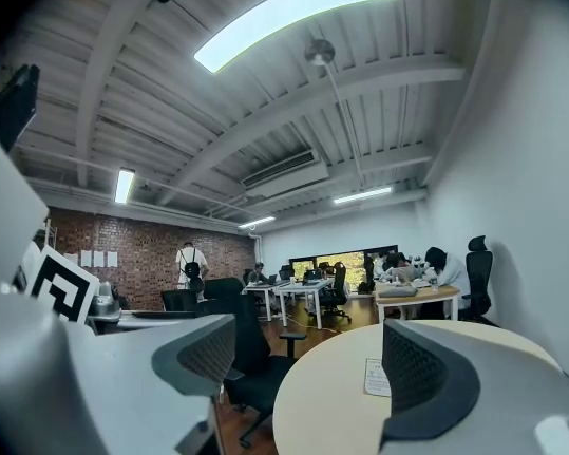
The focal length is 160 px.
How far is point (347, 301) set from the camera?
142.98 inches

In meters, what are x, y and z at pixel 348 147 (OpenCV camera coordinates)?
(1.005, -1.325, 2.343)

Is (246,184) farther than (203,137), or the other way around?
(246,184)

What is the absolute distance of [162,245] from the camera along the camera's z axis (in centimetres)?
336.1

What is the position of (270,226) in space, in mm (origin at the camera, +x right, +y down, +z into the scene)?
(-426, -35, 4962)

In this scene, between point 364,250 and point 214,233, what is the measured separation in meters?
4.313

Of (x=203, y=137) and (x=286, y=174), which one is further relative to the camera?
(x=286, y=174)

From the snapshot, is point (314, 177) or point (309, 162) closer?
point (309, 162)

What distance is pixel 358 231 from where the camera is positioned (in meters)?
4.058

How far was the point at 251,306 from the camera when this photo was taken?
1227 millimetres

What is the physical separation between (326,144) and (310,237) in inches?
116.71

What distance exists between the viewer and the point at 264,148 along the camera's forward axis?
7.741 ft

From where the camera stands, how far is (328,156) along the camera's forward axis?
259.3 centimetres

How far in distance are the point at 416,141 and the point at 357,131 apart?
1119mm

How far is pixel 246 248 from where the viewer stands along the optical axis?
18.139ft

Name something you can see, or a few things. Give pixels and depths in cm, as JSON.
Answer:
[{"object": "card stand", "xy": [377, 378], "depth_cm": 30.0}]

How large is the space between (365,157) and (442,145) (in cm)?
125.5

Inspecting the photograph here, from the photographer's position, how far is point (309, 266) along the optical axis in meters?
4.797
